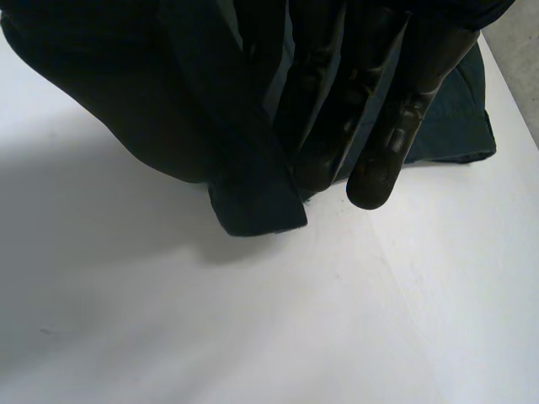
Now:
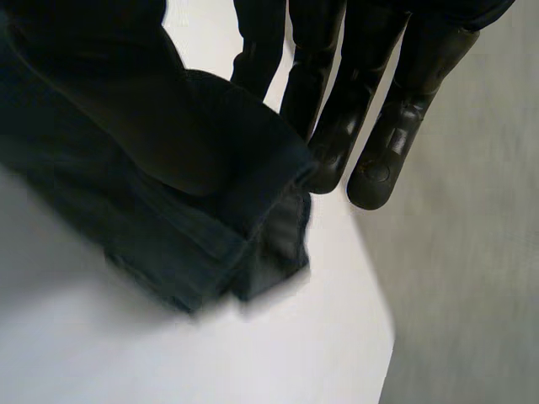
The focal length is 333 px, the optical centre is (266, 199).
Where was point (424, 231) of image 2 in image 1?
out of view
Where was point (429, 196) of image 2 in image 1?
out of view
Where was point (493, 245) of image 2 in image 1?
out of view
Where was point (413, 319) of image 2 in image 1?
out of view
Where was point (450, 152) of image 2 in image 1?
out of view
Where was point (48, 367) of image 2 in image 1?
[371, 373]
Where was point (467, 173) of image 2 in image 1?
out of view
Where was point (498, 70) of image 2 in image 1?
out of view
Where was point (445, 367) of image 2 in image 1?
out of view
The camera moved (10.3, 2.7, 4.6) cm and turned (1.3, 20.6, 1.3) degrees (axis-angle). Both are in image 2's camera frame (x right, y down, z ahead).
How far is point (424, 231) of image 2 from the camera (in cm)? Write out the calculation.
Same point in image 1: out of view, so can't triangulate
Depth by eye ≈ 63.6 cm
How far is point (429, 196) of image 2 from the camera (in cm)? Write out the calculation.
Same point in image 1: out of view, so can't triangulate
Depth by eye ≈ 61.8 cm
